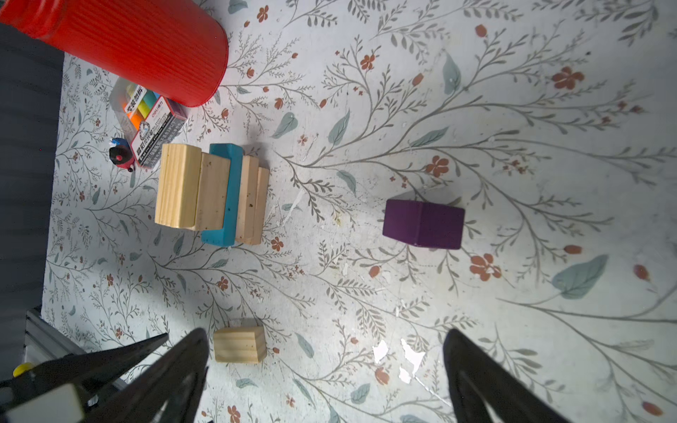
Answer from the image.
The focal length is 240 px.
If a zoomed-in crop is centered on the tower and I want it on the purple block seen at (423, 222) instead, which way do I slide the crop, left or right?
right
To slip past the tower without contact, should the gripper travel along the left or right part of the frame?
right
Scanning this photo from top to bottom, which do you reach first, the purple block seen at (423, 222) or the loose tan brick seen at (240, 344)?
the purple block
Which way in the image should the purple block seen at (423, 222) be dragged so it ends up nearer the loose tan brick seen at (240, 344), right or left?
left
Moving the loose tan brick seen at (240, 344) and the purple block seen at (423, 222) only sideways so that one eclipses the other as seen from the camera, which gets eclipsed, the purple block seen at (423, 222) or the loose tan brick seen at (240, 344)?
the loose tan brick
